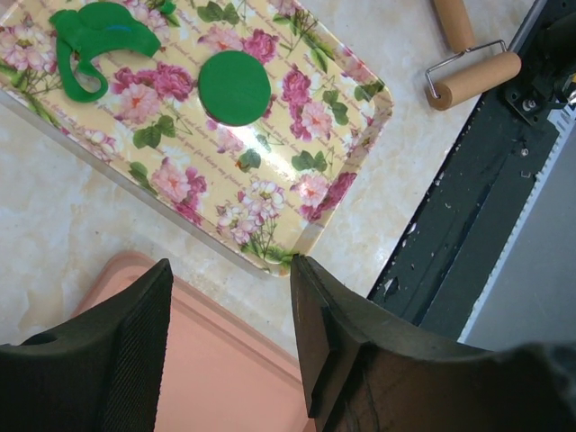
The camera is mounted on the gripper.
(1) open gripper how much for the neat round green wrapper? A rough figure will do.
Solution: approximately 6 centimeters
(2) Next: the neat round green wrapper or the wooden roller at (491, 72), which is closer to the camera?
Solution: the neat round green wrapper
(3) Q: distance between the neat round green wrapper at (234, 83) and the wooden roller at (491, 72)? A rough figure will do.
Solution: approximately 28 centimeters
